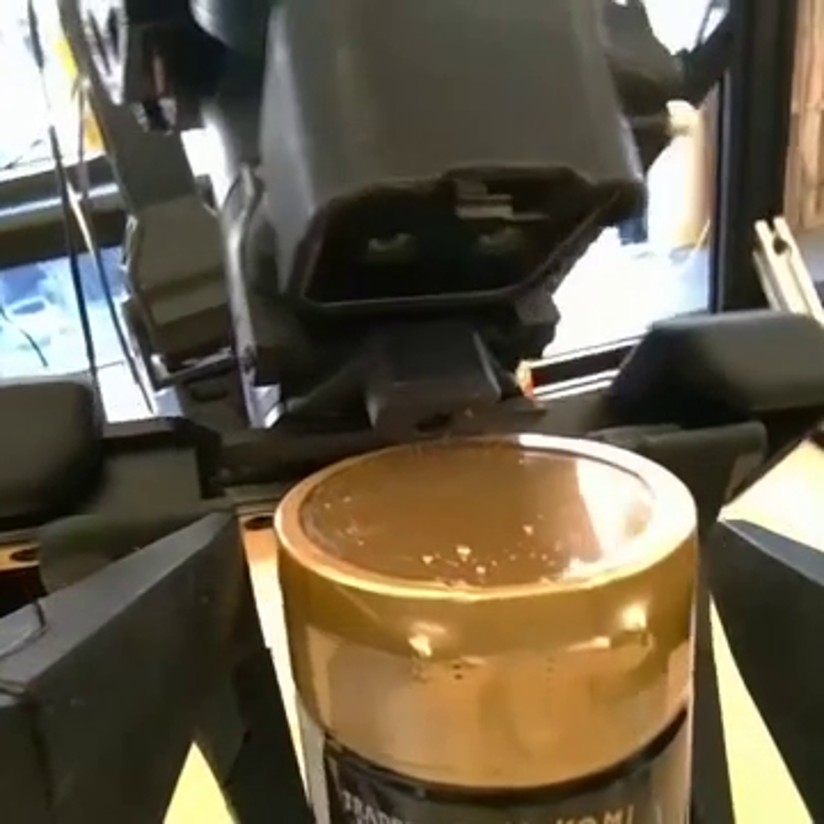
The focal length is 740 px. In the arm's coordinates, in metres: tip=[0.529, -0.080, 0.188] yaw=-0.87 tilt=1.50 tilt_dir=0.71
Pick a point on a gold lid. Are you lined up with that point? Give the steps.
Gold lid: at (481, 539)
Where the gripper would land if lowered straight down: (471, 548)
Error right in the picture ≈ 0.001 m
Error up in the picture ≈ -0.017 m
Picture right, in the arm's axes = (cos(yaw), sin(yaw)) = (cos(-0.87), sin(-0.87)) = (0.645, -0.764)
Picture up, in the arm's axes = (-sin(yaw), cos(yaw)) = (0.764, 0.645)
Move = error right × picture right + error up × picture up = 0.001 × (0.645, -0.764) + (-0.017) × (0.764, 0.645) = (-0.012, -0.012) m
New position = tip + move = (0.529, -0.080) + (-0.012, -0.012) = (0.517, -0.092) m
Distance to move = √((-0.012)² + (-0.012)²) = 0.017 m
Lined up (within 0.02 m)? 0.017 < 0.02, so yes
